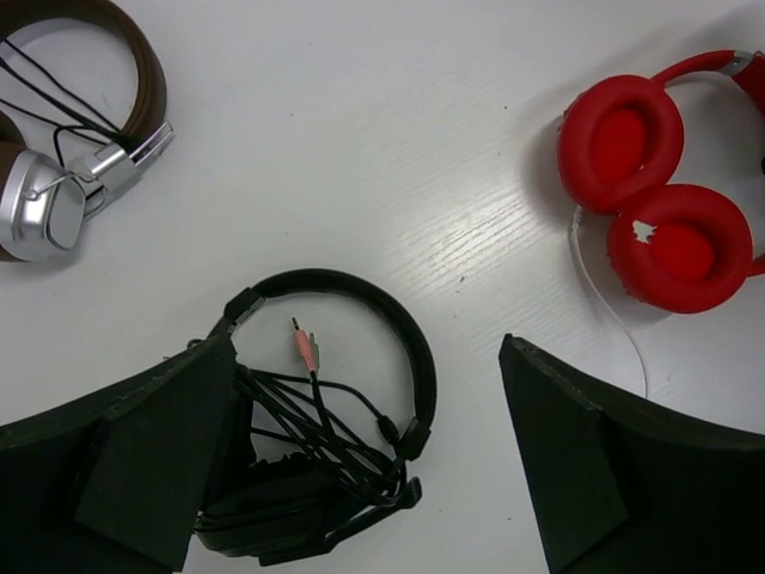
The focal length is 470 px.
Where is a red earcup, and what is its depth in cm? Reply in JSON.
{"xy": [678, 238], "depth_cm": 30.0}
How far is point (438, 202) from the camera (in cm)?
35.1
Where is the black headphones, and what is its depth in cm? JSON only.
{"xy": [282, 511], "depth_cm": 27.4}
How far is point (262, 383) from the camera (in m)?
0.328
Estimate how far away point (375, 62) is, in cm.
35.6
